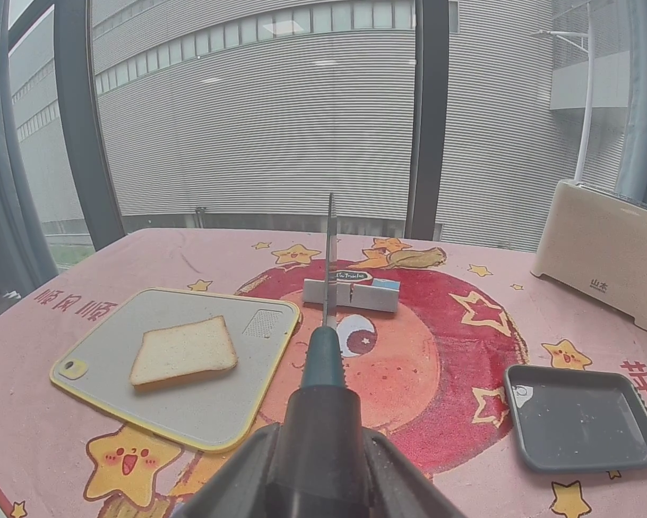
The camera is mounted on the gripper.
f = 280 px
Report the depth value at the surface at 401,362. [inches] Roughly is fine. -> 10 in
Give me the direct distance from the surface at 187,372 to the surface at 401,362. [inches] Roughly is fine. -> 8 in
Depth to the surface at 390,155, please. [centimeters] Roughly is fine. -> 84 cm
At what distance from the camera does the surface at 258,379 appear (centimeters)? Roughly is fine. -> 23 cm
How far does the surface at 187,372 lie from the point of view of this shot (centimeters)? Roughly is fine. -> 22 cm
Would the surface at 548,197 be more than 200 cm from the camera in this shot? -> No
